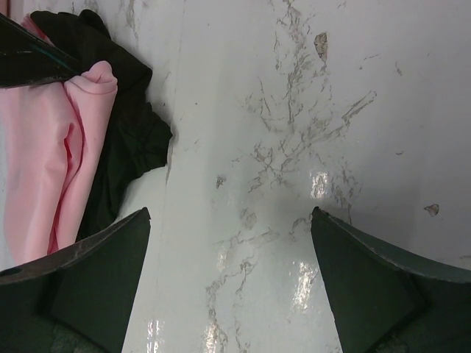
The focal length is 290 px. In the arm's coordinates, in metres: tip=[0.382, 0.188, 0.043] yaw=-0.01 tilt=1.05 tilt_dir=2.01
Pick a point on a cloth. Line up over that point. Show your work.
Cloth: pixel (137, 135)
Going straight down, the gripper lands at: (262, 212)
Gap right in the image ≈ -0.102 m
Gap up in the image ≈ 0.056 m
Image right, in the arm's axes = (cos(yaw), sin(yaw)) = (cos(-0.01), sin(-0.01)) = (1.000, -0.010)
Image up, in the arm's axes = (-sin(yaw), cos(yaw)) = (0.010, 1.000)
Move = gap right * image right + gap up * image up = -0.102 * (1.000, -0.010) + 0.056 * (0.010, 1.000) = (-0.101, 0.057) m
Target = tip + move = (0.382, 0.188) + (-0.101, 0.057) = (0.281, 0.245) m
Length of the move = sqrt((-0.101)^2 + 0.057^2) = 0.116 m
Lined up before the move (within 0.02 m)? 0.116 >= 0.02, so no
